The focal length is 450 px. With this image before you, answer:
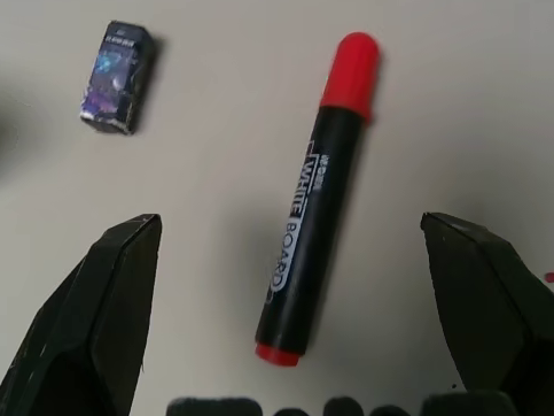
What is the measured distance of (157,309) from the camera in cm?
16.7

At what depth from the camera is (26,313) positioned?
170mm

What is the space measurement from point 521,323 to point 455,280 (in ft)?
0.087

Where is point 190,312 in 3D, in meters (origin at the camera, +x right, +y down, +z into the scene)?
(-0.032, 0.038, 0.166)

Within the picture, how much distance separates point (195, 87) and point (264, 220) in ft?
0.197

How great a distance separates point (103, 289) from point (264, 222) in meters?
0.092

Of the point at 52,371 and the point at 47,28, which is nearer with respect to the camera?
the point at 52,371

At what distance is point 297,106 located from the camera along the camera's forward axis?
6.90 inches

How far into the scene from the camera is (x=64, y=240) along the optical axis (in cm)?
17.3

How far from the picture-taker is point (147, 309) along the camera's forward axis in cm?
10.6

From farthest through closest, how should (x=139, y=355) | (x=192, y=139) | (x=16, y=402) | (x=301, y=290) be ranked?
(x=192, y=139), (x=301, y=290), (x=139, y=355), (x=16, y=402)

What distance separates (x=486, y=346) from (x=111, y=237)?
3.17 inches

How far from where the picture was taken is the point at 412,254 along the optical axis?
0.165 m

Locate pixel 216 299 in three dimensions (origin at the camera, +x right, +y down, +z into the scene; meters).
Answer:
(-0.023, 0.034, 0.167)

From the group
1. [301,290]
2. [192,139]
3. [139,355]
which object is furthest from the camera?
[192,139]

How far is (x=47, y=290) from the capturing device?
0.171 m

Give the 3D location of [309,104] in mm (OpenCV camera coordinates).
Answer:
(12, -40, 175)

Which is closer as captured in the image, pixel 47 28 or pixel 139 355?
pixel 139 355

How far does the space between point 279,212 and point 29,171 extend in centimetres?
10.4

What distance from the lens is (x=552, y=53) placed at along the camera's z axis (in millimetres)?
172

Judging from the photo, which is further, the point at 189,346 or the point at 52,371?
the point at 189,346

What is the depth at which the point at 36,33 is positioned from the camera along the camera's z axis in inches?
7.48

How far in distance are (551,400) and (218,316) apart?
4.39 inches
